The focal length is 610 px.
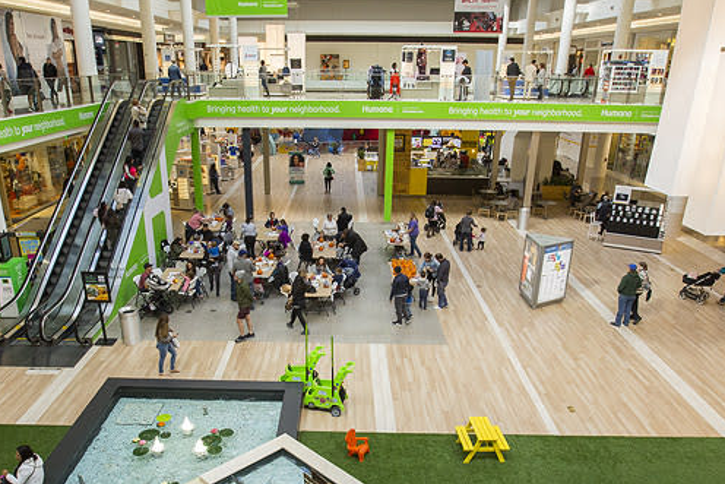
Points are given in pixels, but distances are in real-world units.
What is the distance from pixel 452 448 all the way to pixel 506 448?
2.48 feet

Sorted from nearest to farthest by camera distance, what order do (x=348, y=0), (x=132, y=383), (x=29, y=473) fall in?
(x=29, y=473) < (x=132, y=383) < (x=348, y=0)

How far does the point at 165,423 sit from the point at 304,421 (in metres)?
2.06

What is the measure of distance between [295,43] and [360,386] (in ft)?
87.4

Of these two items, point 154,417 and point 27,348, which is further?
point 27,348

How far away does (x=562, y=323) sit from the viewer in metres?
12.9

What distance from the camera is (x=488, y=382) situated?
34.0ft

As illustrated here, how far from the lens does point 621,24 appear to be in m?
24.3

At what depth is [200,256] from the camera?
14.5 m

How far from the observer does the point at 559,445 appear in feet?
28.2

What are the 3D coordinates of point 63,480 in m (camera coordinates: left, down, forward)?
(3.87, 3.08, 7.38)

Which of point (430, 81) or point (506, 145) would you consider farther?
point (506, 145)

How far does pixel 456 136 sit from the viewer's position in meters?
31.9

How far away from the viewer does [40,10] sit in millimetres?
22575

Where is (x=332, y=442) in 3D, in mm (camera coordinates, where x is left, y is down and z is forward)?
(438, 2910, 8493)

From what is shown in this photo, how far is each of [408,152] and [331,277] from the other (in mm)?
12673

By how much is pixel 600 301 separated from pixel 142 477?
10842 millimetres

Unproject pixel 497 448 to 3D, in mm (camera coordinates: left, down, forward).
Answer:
(-1872, 2884, 8258)

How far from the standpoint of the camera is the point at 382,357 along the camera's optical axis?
11.2 meters

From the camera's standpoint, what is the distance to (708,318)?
530 inches

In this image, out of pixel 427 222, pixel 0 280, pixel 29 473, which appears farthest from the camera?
pixel 427 222

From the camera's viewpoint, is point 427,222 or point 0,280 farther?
point 427,222

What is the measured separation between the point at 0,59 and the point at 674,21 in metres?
24.4
